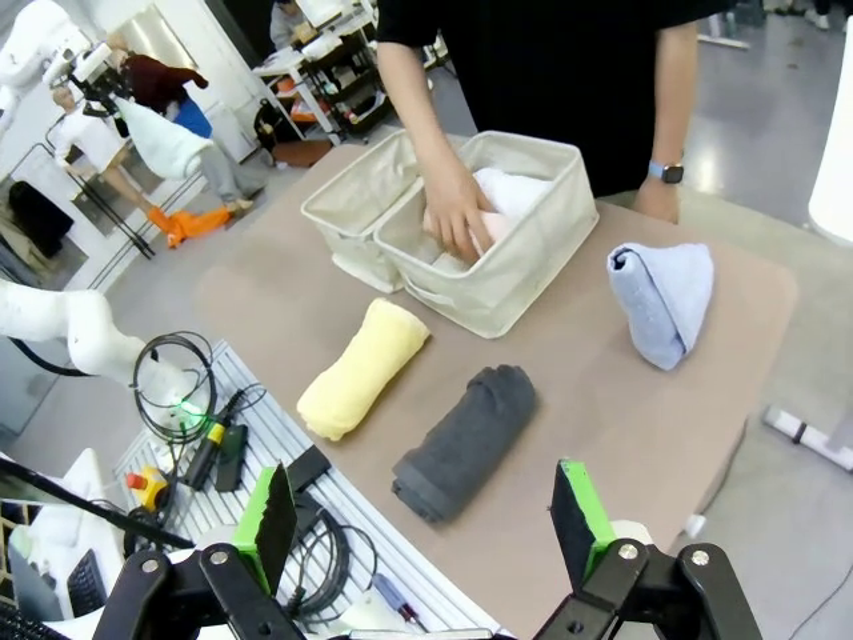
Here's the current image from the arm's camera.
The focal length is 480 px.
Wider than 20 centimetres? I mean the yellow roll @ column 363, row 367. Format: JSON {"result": false}
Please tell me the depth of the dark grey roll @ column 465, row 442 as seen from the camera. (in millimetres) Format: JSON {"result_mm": 536}
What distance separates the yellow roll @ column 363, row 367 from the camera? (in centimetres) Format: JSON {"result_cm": 66.9}
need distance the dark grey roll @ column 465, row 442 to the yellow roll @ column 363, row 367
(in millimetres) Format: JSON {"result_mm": 202}
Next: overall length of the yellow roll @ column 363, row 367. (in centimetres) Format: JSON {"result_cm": 21.6}
